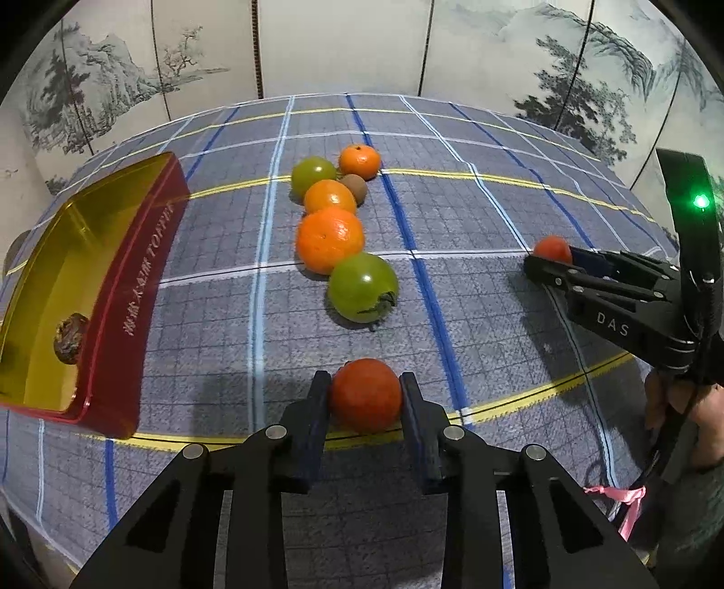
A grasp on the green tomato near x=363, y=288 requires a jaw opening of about 3.6 centimetres.
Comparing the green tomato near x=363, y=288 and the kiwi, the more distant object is the kiwi.
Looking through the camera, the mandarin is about 21.5 centimetres away.
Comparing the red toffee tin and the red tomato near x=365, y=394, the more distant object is the red toffee tin.
